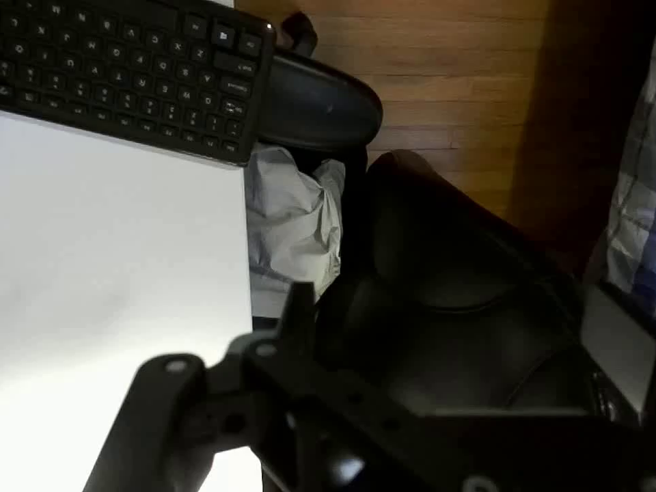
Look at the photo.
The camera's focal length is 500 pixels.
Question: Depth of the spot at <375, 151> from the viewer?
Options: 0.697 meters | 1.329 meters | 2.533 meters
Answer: 1.329 meters

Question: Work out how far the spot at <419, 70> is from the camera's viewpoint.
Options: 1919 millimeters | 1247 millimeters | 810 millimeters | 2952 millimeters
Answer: 1247 millimeters

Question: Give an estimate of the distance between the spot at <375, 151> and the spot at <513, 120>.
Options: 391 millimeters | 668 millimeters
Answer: 391 millimeters

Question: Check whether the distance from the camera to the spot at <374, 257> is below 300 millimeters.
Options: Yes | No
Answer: No

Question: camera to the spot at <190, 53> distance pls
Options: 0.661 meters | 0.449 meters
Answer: 0.449 meters

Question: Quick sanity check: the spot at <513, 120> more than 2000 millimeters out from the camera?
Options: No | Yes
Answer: No

